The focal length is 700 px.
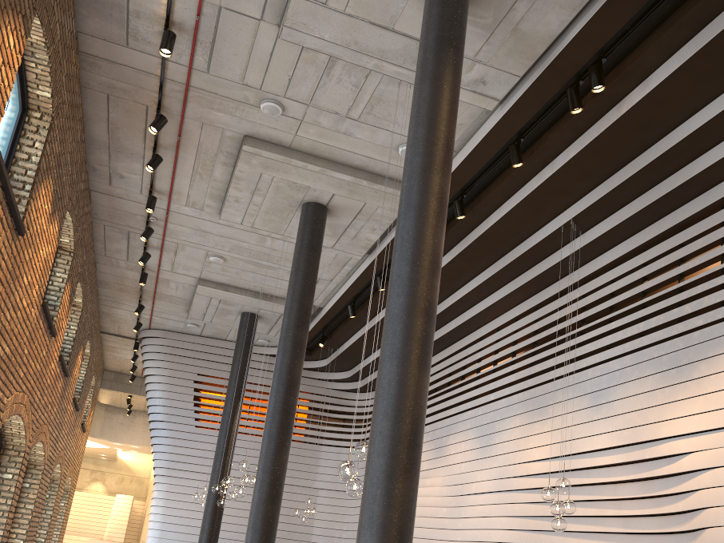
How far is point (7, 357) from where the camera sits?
751 cm

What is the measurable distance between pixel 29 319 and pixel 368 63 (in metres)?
4.85

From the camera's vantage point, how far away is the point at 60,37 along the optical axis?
7034mm

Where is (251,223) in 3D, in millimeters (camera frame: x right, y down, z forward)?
(-1691, -726, 10940)

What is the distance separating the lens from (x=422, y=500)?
466 inches

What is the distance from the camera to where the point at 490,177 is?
906 cm

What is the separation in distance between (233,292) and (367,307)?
8.78ft

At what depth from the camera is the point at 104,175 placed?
10.4 meters

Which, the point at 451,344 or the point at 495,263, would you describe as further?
the point at 451,344

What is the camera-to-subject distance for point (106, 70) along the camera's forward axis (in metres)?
8.22

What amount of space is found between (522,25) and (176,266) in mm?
8594

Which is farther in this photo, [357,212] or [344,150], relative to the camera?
[357,212]

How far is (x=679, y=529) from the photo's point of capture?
6.90 m

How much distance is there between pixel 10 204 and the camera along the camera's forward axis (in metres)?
6.22

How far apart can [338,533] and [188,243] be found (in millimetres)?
7907

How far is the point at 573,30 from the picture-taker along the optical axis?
259 inches

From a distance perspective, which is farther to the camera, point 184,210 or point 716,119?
point 184,210

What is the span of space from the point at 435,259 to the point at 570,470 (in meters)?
4.77

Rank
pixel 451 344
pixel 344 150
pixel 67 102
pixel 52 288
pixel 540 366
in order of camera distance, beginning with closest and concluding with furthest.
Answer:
pixel 67 102 < pixel 344 150 < pixel 540 366 < pixel 52 288 < pixel 451 344

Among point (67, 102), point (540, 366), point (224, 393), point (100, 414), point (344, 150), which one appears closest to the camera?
point (67, 102)

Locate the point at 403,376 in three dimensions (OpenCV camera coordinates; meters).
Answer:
(0.29, 0.72, 4.78)

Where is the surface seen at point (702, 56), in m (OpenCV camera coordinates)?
(2.92, -1.83, 6.31)

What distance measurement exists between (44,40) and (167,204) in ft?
15.3
